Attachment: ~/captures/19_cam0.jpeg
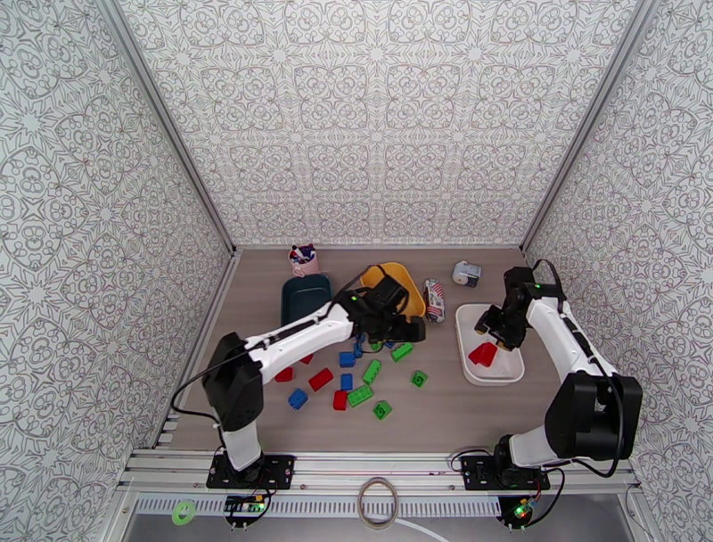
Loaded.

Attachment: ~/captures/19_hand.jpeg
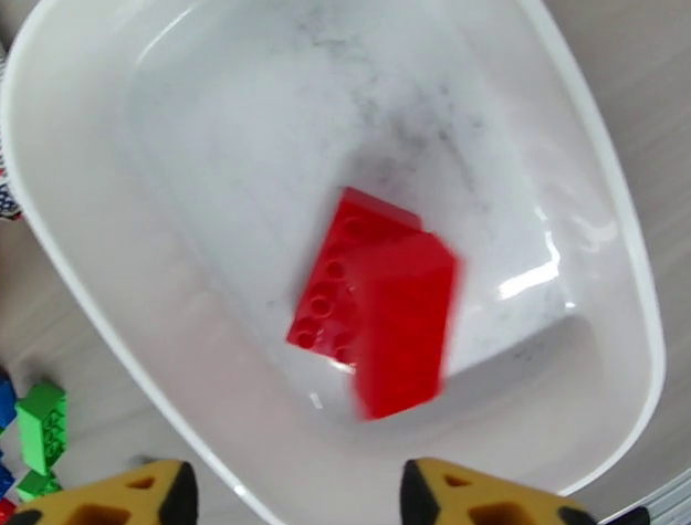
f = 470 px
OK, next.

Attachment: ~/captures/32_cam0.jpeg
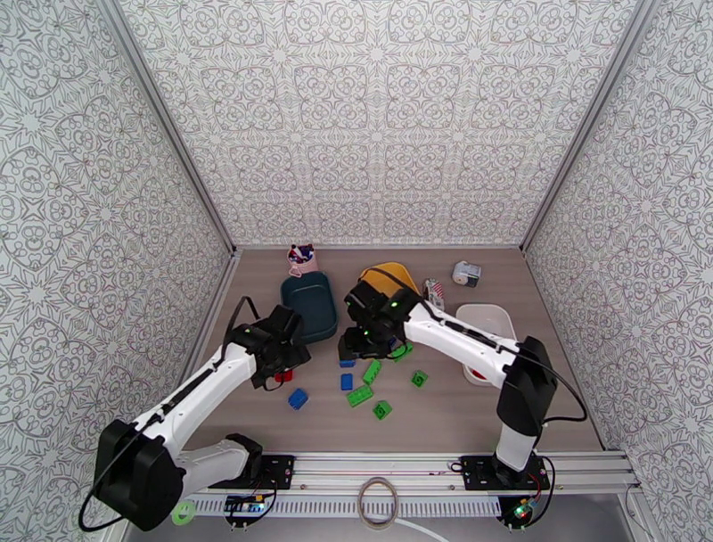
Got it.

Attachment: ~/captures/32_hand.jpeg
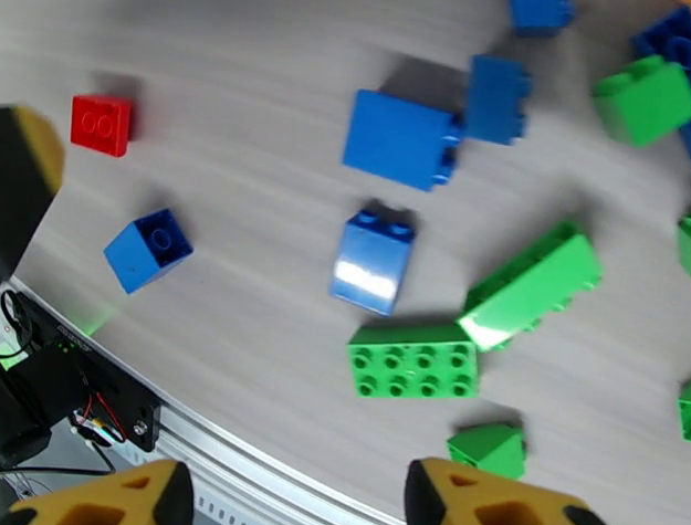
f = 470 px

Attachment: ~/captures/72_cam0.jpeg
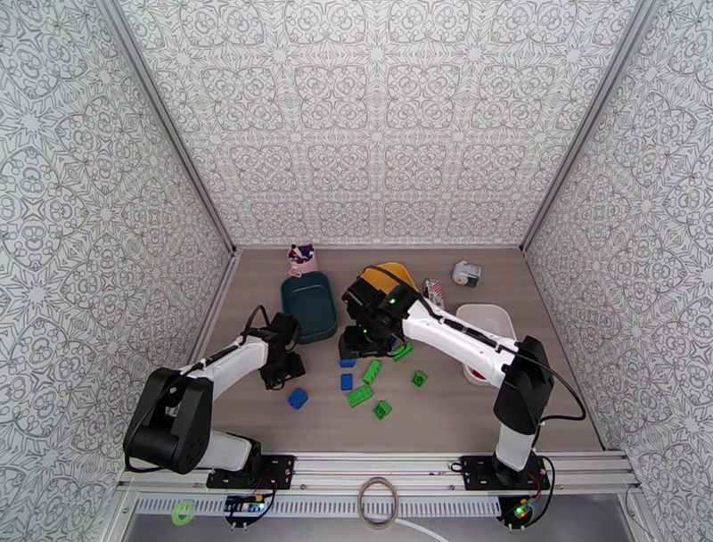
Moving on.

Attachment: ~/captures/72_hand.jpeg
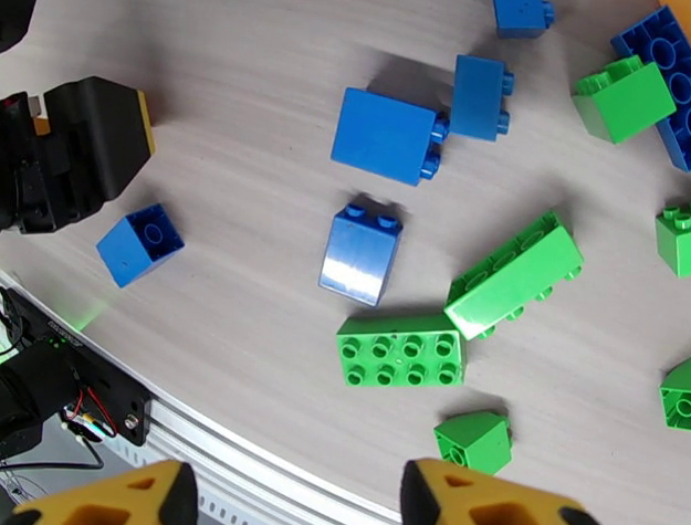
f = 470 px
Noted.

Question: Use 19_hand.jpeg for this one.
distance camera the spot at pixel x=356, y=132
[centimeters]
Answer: Around 16.8 centimetres.

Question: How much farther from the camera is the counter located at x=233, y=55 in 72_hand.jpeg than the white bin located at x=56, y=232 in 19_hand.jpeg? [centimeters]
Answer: 9.1 centimetres.

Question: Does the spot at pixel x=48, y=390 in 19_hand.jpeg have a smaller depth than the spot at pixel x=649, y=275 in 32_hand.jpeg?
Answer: No.

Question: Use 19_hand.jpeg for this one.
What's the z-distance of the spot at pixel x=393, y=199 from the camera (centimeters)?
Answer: Around 17.7 centimetres.

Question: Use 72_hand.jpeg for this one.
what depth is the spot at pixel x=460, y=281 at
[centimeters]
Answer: Around 21.9 centimetres.

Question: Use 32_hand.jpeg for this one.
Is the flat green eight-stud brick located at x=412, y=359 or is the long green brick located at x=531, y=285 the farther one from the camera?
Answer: The flat green eight-stud brick.

